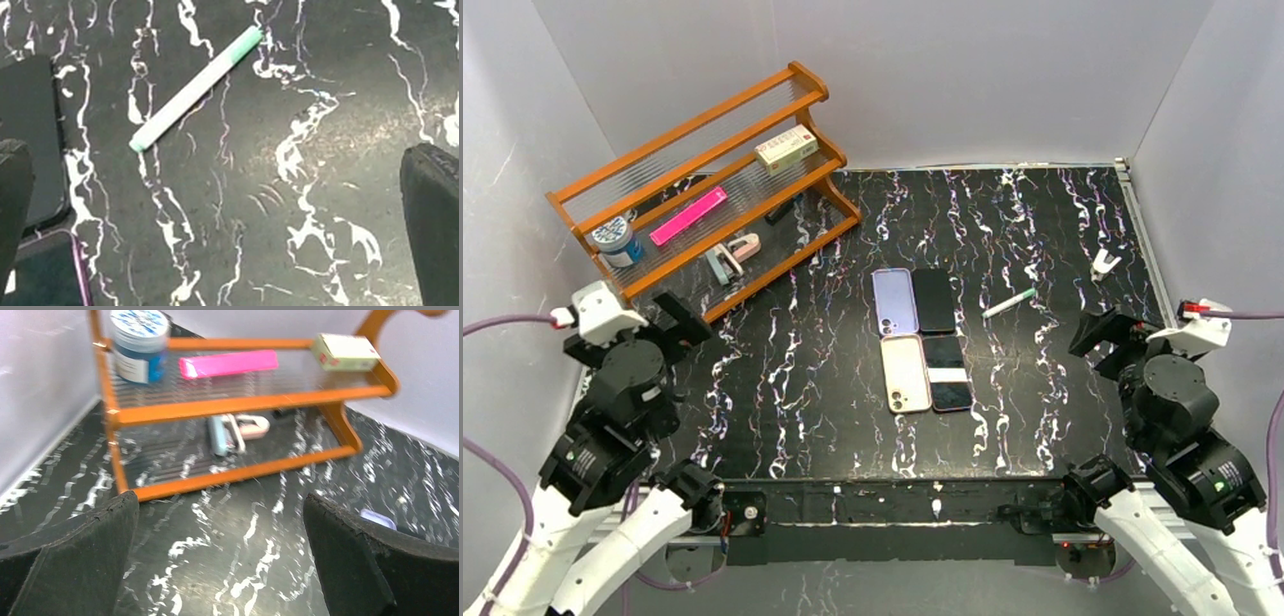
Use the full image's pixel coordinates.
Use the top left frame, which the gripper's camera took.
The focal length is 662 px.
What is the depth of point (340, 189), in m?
0.412
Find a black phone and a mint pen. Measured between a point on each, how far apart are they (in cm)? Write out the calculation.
Black phone: at (26, 119), depth ≈ 50.6 cm
Mint pen: at (195, 89), depth ≈ 47.2 cm
Gap in the image plane ≈ 13.5 cm
Depth gap = 50.6 − 47.2 = 3.4 cm
Straight-line distance = √(gap in the image plane² + depth gap²) = √(13.5² + 3.4²) = 13.9 cm
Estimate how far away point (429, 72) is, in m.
0.432
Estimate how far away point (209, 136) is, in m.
0.457
